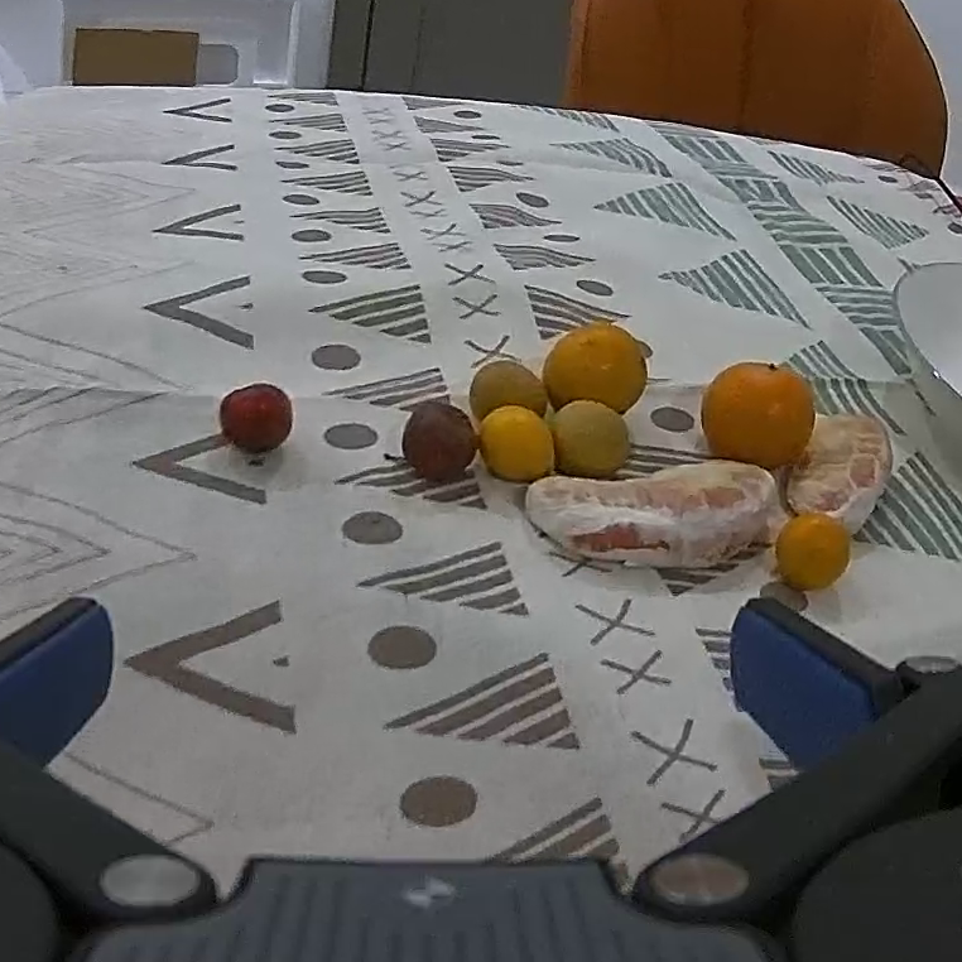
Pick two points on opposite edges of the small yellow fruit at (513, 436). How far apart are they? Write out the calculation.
True size ≈ 2.6 cm
Endpoints: (506, 405), (525, 481)
Size in the image = √((525 − 506)² + (481 − 405)²) = 78 px
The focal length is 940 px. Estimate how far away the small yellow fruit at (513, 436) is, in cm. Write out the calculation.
Depth = focal length × true size / size in the image = 940 × 2.6 / 78 = 31.3 cm
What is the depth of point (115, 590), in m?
0.248
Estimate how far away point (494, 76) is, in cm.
182.9
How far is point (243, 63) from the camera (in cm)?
172.1
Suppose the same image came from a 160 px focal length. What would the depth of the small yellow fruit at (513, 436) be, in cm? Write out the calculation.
Depth = focal length × true size / size in the image = 160 × 2.6 / 78 = 5.3 cm
